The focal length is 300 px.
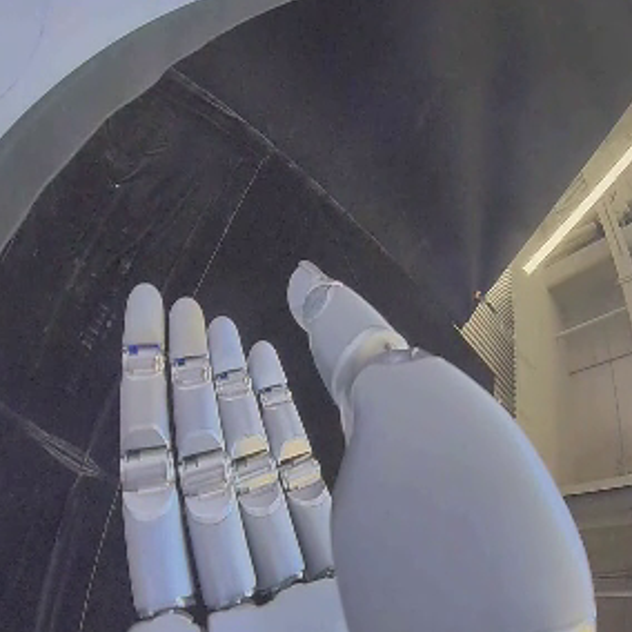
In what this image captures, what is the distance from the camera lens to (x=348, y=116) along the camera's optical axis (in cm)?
91.7

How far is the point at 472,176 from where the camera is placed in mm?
1001

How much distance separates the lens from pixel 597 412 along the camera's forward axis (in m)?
1.73

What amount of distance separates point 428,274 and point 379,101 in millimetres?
585

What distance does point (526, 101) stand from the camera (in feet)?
2.74

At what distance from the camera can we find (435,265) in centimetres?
117.8

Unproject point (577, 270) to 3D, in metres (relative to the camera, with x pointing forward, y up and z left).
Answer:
(2.151, 0.481, -2.391)

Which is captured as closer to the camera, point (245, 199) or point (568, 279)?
point (245, 199)

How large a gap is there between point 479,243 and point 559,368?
5.839ft

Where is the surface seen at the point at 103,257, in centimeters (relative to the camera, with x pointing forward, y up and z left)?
(65.0, 13.6, 51.6)

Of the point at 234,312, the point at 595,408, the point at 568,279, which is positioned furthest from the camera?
the point at 568,279

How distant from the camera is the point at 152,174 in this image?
0.74 metres

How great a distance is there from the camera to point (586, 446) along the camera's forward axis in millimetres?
1690

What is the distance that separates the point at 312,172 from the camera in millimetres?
993

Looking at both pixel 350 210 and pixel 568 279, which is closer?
pixel 350 210

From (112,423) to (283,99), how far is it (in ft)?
2.78

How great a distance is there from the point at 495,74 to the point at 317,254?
0.78m

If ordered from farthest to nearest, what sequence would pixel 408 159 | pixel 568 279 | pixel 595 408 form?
pixel 568 279, pixel 595 408, pixel 408 159

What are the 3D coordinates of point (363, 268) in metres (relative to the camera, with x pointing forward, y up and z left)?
(1.000, 0.129, -0.156)

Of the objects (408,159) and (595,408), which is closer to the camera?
(408,159)

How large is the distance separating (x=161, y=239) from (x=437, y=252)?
0.97 m

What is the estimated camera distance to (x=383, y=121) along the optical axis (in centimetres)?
92.2

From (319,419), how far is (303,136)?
705mm
